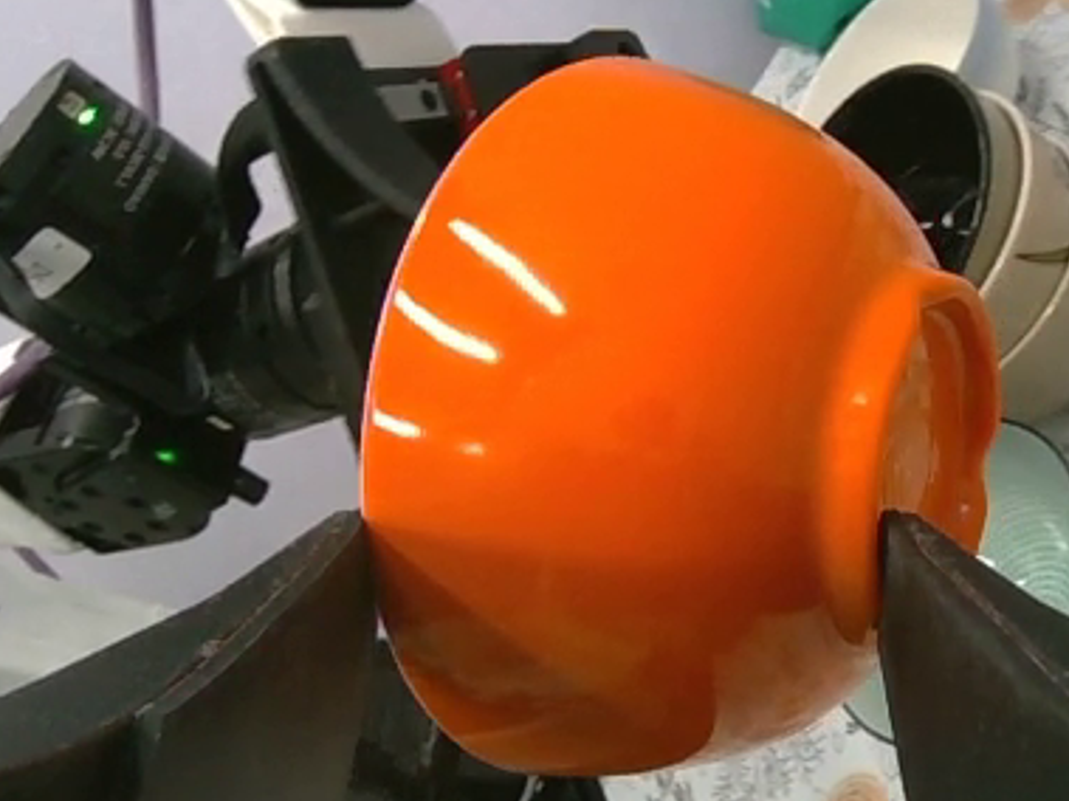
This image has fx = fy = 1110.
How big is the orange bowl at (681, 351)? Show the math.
Actual span: about 9.8 cm
Edge pixels: (631, 771), (725, 92)
Span in the image = sqrt((725 - 631)^2 + (771 - 92)^2) = 685 px
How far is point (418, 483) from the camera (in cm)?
14.1
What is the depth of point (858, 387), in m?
0.144
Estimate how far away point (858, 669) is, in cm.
16.1
